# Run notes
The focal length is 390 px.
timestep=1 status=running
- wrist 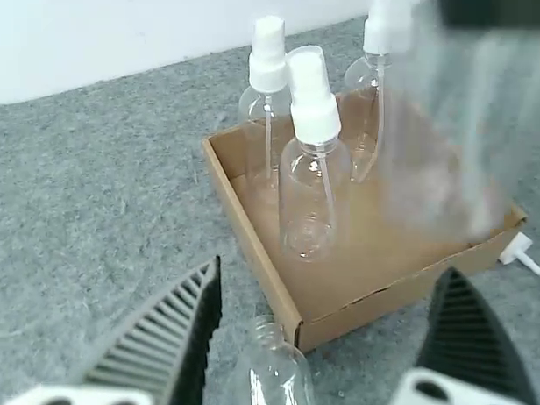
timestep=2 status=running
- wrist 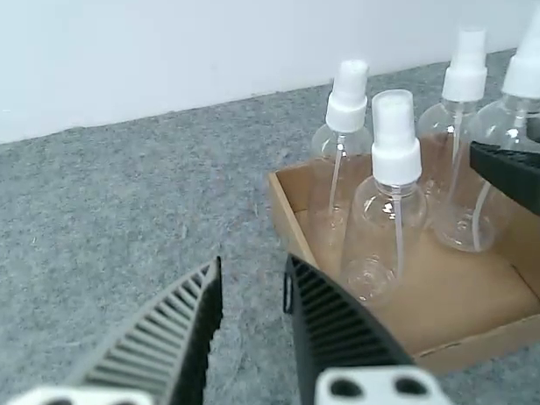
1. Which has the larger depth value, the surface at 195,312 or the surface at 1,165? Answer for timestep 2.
the surface at 1,165
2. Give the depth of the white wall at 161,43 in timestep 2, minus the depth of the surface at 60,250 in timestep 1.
14.8 cm
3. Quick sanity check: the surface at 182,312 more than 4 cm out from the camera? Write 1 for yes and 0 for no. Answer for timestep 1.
1
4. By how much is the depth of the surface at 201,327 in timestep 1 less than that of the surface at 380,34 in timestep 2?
44.3 cm
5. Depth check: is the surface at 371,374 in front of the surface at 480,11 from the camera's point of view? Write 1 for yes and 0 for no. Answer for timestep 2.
1
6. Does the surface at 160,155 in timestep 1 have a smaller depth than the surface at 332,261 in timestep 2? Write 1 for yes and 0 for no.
0
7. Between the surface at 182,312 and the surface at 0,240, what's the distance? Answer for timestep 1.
~33.4 cm
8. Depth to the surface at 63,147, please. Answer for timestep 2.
~48.8 cm
